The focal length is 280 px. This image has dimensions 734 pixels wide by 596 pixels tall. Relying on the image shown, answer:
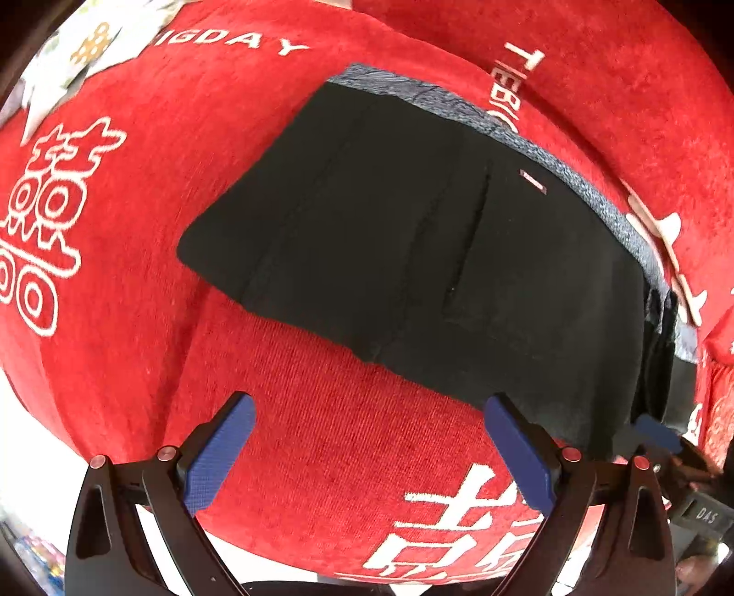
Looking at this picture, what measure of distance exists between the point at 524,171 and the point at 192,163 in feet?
0.68

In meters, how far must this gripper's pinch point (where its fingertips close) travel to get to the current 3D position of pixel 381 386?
0.02

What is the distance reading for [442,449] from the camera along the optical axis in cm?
14.5

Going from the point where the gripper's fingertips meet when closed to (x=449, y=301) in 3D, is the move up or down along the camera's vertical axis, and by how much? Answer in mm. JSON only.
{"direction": "up", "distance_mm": 39}

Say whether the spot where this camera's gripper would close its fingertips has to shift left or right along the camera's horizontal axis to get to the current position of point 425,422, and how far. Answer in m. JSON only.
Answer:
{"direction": "right", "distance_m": 0.032}

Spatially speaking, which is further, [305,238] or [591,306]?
[591,306]

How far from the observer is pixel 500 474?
15.0cm

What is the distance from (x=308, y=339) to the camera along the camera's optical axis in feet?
0.48

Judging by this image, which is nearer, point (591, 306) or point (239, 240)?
point (239, 240)

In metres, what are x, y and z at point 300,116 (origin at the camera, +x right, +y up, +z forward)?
(-0.040, 0.114, 0.134)

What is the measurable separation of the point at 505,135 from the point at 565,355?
0.471 ft

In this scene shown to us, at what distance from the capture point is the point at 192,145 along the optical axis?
136mm

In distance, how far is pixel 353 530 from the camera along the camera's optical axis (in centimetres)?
13.9

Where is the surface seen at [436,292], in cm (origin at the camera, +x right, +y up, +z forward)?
(3.1, 0.9, 12.7)

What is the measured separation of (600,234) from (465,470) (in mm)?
193

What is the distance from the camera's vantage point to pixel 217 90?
138 mm

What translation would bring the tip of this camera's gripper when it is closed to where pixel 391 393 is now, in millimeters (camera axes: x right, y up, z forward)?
(12, -8, 15)

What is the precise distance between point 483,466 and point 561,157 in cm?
26.9

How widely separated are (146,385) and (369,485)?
148 mm

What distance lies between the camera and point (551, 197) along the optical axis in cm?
14.2

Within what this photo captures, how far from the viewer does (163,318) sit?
13.5cm

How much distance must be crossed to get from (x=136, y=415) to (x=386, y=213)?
19.5 centimetres

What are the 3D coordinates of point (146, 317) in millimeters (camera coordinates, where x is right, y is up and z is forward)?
(-133, -4, 130)

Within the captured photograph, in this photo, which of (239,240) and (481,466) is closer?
(239,240)

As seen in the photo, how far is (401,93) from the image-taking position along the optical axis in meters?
0.14
